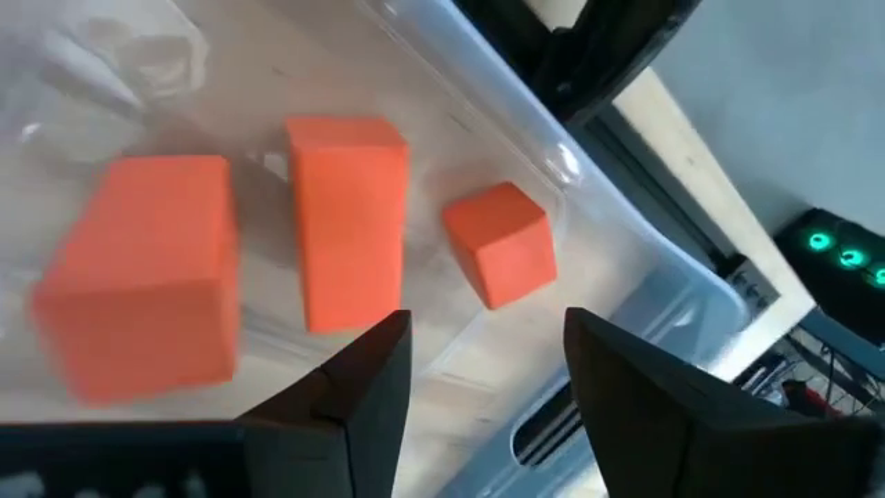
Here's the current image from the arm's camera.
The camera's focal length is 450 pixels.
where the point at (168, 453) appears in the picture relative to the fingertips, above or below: Below
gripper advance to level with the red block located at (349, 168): 2 centimetres
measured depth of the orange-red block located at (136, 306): 8 centimetres
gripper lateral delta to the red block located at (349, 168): 4 centimetres left
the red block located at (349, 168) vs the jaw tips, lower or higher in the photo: Higher
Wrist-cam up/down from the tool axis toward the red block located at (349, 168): Up
